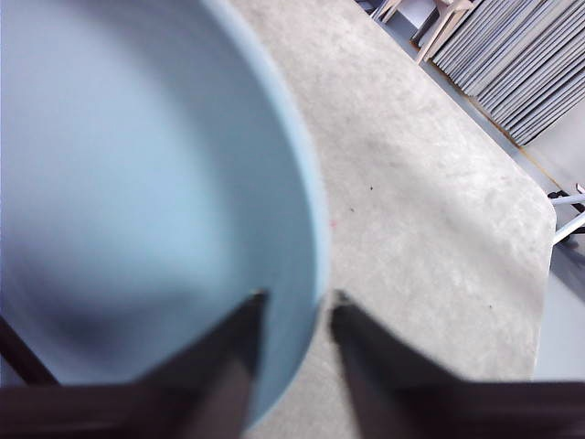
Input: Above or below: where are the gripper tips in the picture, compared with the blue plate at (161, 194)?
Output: Below
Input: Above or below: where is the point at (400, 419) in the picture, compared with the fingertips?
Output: Below
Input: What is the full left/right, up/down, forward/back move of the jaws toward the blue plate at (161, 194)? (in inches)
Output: Left: 2.3 inches, up: 0.8 inches, forward: 2.4 inches
